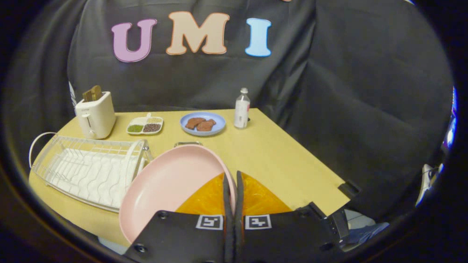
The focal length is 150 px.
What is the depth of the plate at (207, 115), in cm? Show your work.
Physical size ≈ 20.8 cm
Opposite edges: (180, 124), (225, 124)
Apparent size = 225 - 180 = 45 px
Depth = focal length * physical size / apparent size = 150 * 20.8 / 45 = 69.3 cm
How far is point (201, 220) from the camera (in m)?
0.06
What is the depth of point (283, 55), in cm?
94.9
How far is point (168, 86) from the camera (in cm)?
87.6
